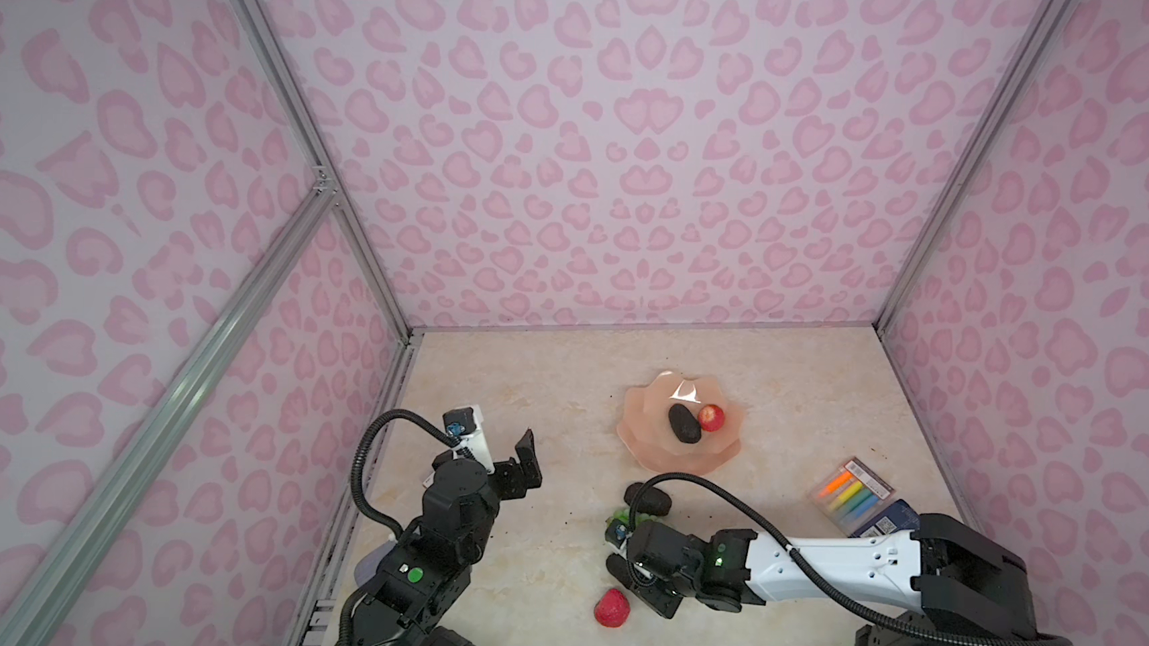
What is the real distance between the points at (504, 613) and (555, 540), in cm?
14.2
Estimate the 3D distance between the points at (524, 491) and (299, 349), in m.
0.536
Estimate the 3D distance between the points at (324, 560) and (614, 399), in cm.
63.0
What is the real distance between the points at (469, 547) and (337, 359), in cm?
63.6
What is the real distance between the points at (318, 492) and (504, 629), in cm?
44.4
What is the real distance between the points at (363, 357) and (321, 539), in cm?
38.3
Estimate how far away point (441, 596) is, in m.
0.517
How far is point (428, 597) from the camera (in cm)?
50.6
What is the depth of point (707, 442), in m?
1.011
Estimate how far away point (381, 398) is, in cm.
116.9
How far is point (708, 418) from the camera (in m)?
0.989
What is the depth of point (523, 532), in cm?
90.9
